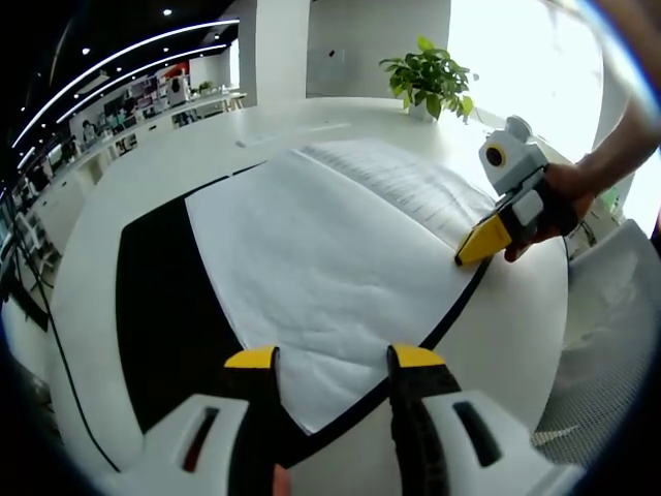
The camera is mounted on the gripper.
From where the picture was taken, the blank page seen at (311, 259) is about 17.3 centimeters away.
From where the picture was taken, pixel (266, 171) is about 27.8 centimeters away.
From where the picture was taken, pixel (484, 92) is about 139.4 centimeters away.
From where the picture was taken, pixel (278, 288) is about 15.4 centimeters away.
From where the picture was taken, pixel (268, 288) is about 15.3 centimeters away.
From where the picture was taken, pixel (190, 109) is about 149.4 centimeters away.
